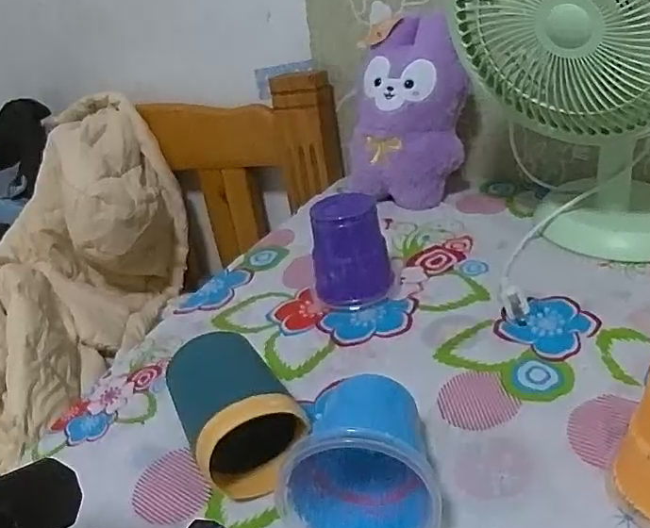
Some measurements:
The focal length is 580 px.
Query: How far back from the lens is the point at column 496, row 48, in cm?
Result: 42.8 cm.
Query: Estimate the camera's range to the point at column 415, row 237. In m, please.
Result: 0.570 m.
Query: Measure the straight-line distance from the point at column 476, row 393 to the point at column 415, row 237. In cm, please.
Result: 24.5 cm.
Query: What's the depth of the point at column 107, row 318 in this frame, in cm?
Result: 70.9 cm.
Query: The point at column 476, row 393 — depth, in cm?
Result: 34.9 cm.
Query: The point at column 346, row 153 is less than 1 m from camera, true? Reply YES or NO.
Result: YES.
